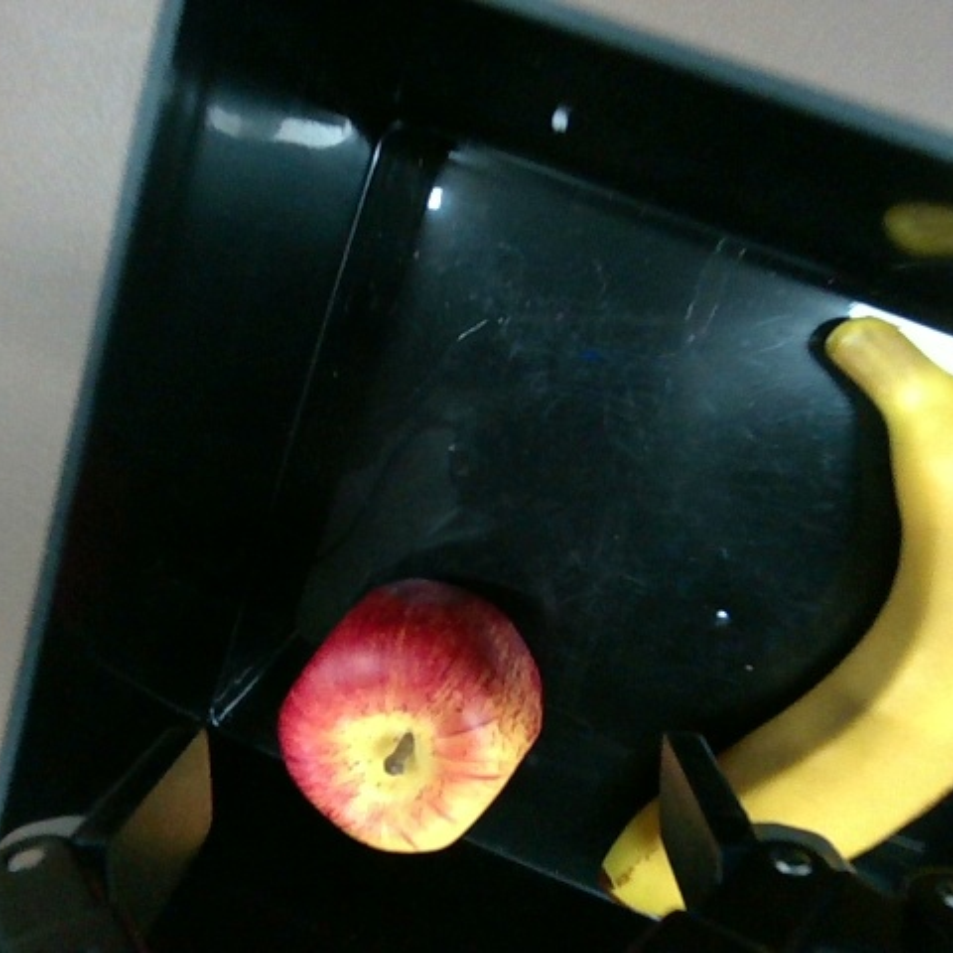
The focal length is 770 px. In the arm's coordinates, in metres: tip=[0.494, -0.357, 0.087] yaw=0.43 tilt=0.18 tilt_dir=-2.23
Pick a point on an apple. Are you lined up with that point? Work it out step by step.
Apple: pixel (411, 713)
Where the gripper would land: (460, 712)
Gap right in the image ~ -0.012 m
Gap up in the image ~ -0.001 m
Image right, in the arm's axes = (cos(yaw), sin(yaw)) = (cos(0.43), sin(0.43)) = (0.909, 0.417)
Image up, in the arm's axes = (-sin(yaw), cos(yaw)) = (-0.417, 0.909)
Move = gap right * image right + gap up * image up = -0.012 * (0.909, 0.417) + (-0.001) * (-0.417, 0.909) = (-0.010, -0.006) m
Goal = tip + move = (0.494, -0.357) + (-0.010, -0.006) = (0.484, -0.363) m
Length of the move = sqrt((-0.010)**2 + (-0.006)**2) = 0.012 m
Lined up (within 0.02 m)? 0.012 < 0.02, so yes
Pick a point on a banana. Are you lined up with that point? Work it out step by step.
Banana: pixel (950, 666)
Where the gripper would land: (460, 712)
Gap right in the image ~ 0.122 m
Gap up in the image ~ 0.008 m
Image right, in the arm's axes = (cos(yaw), sin(yaw)) = (cos(0.43), sin(0.43)) = (0.909, 0.417)
Image up, in the arm's axes = (-sin(yaw), cos(yaw)) = (-0.417, 0.909)
Move = gap right * image right + gap up * image up = 0.122 * (0.909, 0.417) + 0.008 * (-0.417, 0.909) = (0.108, 0.058) m
Goal = tip + move = (0.494, -0.357) + (0.108, 0.058) = (0.602, -0.299) m
Length of the move = sqrt(0.108**2 + 0.058**2) = 0.123 m
Lined up (within 0.02 m)? 0.123 >= 0.02, so no
